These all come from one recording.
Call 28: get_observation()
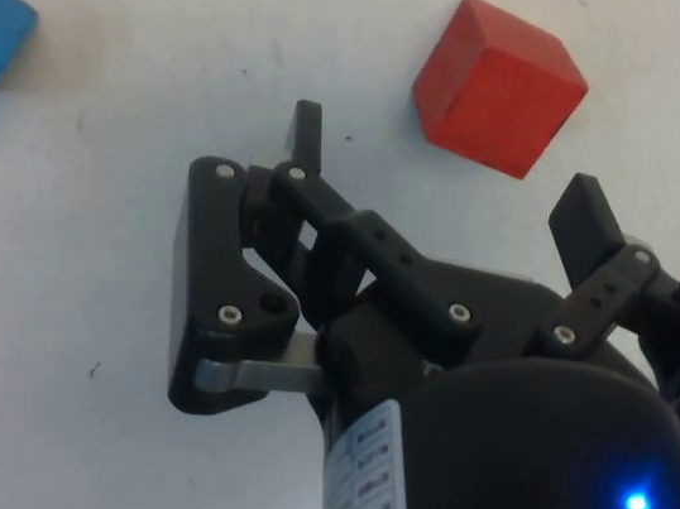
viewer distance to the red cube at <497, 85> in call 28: 12 inches.
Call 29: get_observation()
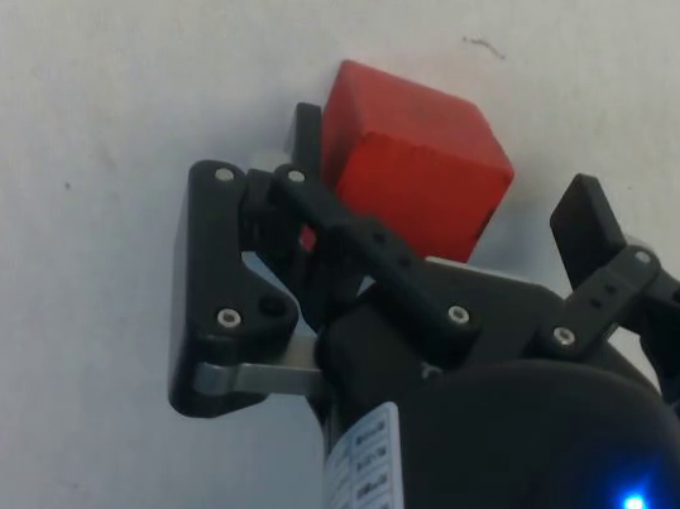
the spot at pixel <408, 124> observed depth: 9 inches.
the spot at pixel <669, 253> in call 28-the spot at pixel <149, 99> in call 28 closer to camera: The spot at pixel <149, 99> in call 28.
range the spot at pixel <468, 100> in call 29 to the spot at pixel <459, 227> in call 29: 2 inches.
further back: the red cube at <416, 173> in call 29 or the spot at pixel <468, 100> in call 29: The spot at pixel <468, 100> in call 29.
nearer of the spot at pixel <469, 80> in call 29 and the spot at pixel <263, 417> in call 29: The spot at pixel <469, 80> in call 29.
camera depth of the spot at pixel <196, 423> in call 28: 20 inches.
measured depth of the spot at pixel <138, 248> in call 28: 16 inches.
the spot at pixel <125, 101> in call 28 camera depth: 14 inches.
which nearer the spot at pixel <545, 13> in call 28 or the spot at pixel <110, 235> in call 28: The spot at pixel <545, 13> in call 28.
